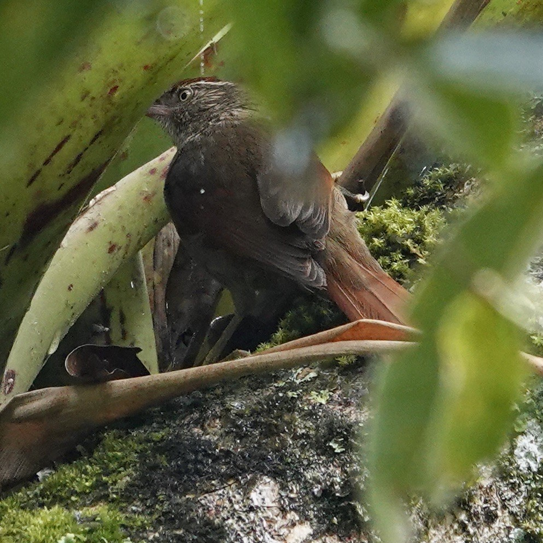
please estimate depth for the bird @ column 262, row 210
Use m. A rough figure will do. 0.45 m
